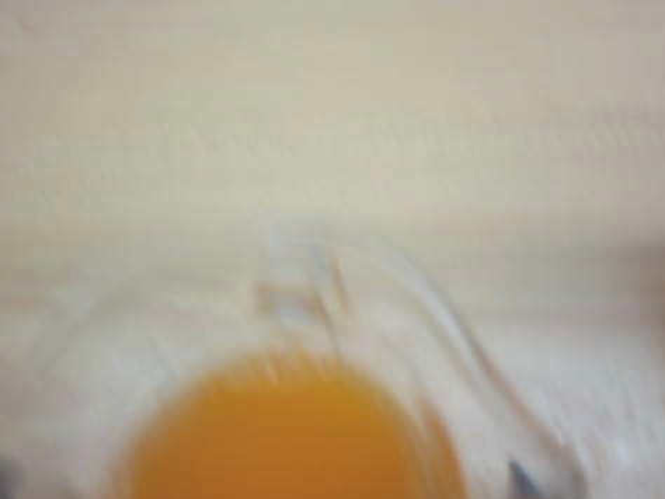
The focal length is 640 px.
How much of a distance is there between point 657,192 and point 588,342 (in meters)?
0.051

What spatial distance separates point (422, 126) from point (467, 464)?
104 mm

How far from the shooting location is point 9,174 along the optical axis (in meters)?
0.204

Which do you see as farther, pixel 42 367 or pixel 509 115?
pixel 509 115

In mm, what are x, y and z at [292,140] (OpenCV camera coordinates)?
(-13, -34, 198)

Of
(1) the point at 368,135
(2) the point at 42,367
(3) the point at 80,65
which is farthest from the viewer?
(3) the point at 80,65

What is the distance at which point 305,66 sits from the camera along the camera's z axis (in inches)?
8.80

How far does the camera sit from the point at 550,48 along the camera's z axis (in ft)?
0.697

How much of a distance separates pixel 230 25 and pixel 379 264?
138 millimetres

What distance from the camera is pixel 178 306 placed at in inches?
6.33

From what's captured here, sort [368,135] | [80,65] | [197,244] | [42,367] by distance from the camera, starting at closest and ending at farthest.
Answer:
1. [42,367]
2. [197,244]
3. [368,135]
4. [80,65]

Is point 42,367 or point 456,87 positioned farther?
point 456,87

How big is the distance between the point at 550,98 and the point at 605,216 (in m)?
0.050

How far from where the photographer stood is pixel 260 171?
19.0 cm

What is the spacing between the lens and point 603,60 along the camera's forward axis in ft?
0.670

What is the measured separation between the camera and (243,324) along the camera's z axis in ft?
0.507

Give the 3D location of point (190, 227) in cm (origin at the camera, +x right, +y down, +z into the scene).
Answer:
(-4.0, -0.6, 17.8)

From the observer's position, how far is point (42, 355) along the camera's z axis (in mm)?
156

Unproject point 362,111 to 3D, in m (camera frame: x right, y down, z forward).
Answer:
(0.010, -0.044, 0.203)

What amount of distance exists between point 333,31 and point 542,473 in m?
0.172

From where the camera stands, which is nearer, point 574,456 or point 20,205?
point 574,456

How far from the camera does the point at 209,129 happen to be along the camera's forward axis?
207mm
